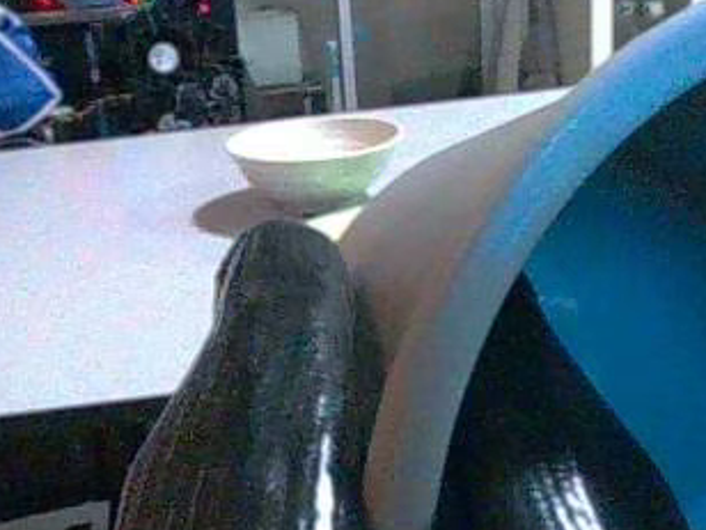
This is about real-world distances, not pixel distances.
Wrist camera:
Input: Let me check the distance from the point at (x=115, y=349) to the point at (x=207, y=363).
Output: About 19.8 inches
Input: Would you say the point at (x=198, y=400) sits under 1 inch away from the camera?
Output: No
Input: What's the camera's distance to the point at (x=207, y=363)?
Output: About 2.8 inches
Input: What's the depth of the point at (x=684, y=251) in this frame?
Output: About 5.4 inches
Input: Work out how far the point at (x=269, y=253) is from the camera's viewpoint.
Output: About 3.2 inches
Input: Tell me if the point at (x=115, y=349) is nearer to the camera than 9.7 inches.
Output: No
